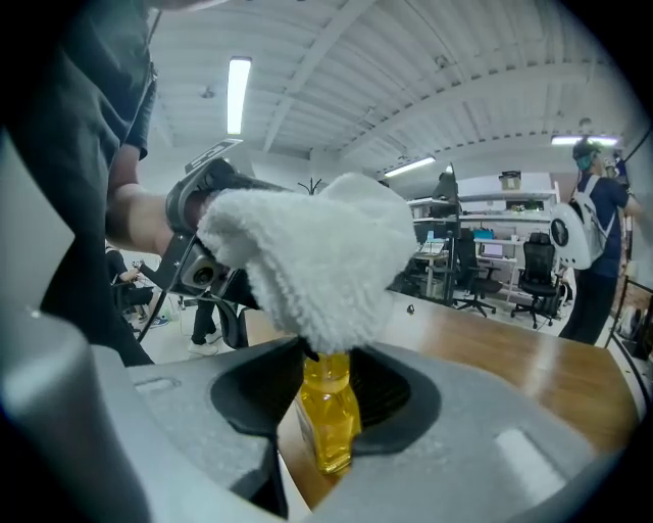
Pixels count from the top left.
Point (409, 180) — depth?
about 359 cm

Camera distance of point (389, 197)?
about 13 cm

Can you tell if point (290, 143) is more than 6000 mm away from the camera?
nope

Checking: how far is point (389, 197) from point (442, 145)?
about 391 cm

